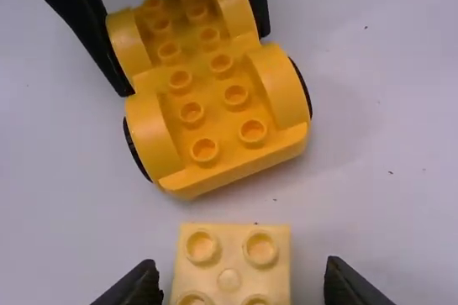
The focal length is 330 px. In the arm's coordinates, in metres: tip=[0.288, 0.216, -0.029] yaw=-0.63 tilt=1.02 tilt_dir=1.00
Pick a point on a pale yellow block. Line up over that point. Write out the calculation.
Pale yellow block: pixel (231, 281)
Spot straight below the gripper: (242, 276)
Error right in the picture ≈ -0.002 m
Error up in the picture ≈ -0.003 m
Picture right, in the arm's axes = (cos(yaw), sin(yaw)) = (cos(-0.63), sin(-0.63)) = (0.808, -0.589)
Picture up, in the arm's axes = (-sin(yaw), cos(yaw)) = (0.589, 0.808)
Move = error right * picture right + error up * picture up = -0.002 * (0.808, -0.589) + (-0.003) * (0.589, 0.808) = (-0.003, -0.001) m
Target = tip + move = (0.288, 0.216) + (-0.003, -0.001) = (0.285, 0.215) m
Length of the move = sqrt((-0.003)^2 + (-0.001)^2) = 0.003 m
Already lined up (within 0.02 m)? 0.003 < 0.02, so yes
